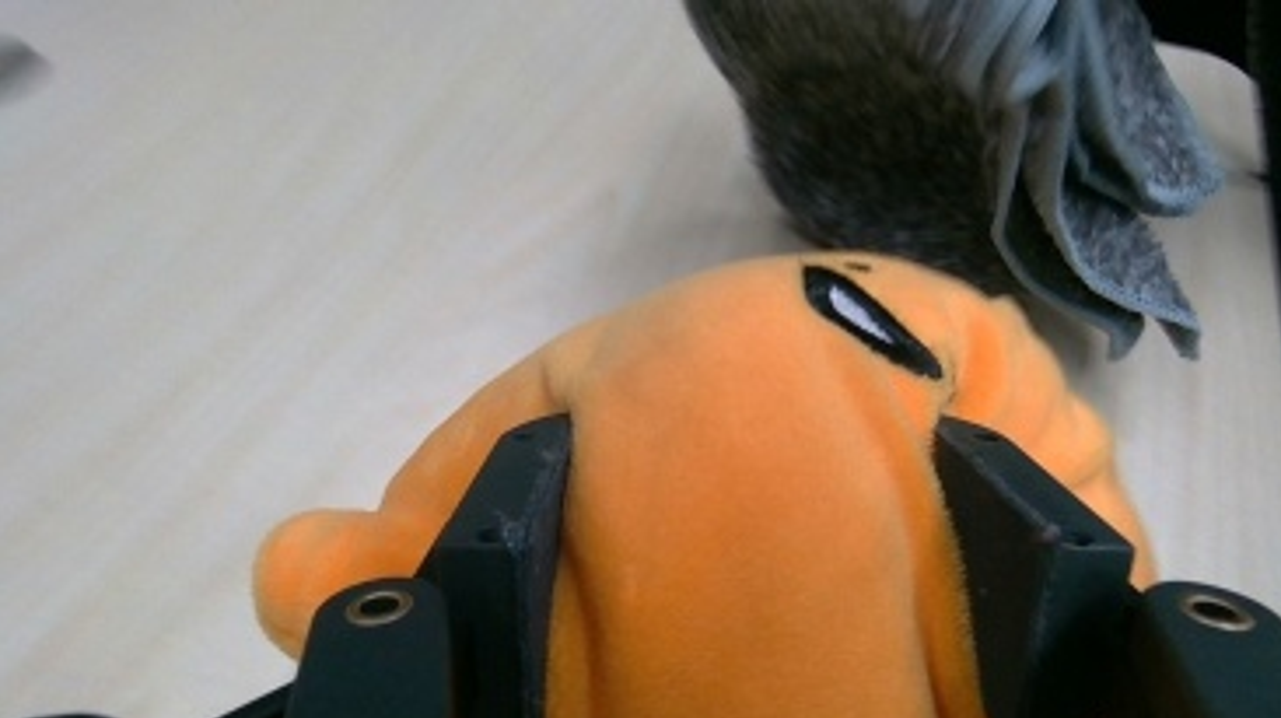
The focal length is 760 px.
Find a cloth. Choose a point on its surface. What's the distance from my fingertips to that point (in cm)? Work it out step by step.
Where the fingertips would meet: pixel (743, 471), depth ~ 11.4 cm
Cloth: pixel (974, 131), depth ~ 18.9 cm
Ahead = object depth - fingertip depth = 18.9 - 11.4 = 7.5 cm
Right of the fingertips ~ 6.4 cm
Down from the fingertips ~ -8.0 cm
Straight-line distance = sqrt(ahead**2 + right**2 + down**2) = sqrt(7.5**2 + 6.4**2 + (-8.0)**2) = 12.7 cm
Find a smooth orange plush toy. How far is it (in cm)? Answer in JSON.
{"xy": [764, 709], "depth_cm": 8.3}
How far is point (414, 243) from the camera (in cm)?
26.4
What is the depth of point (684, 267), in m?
0.261
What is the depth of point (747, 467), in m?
0.093
